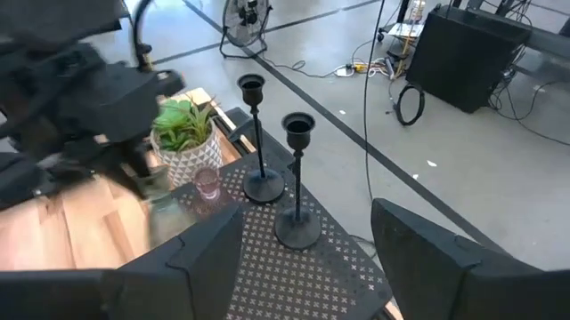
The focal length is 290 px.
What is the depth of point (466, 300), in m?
0.060
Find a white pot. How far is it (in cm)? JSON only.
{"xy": [184, 161], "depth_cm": 56.3}
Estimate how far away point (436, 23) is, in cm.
209.2
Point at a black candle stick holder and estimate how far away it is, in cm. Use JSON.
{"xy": [297, 221], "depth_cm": 41.9}
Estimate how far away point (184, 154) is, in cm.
55.1
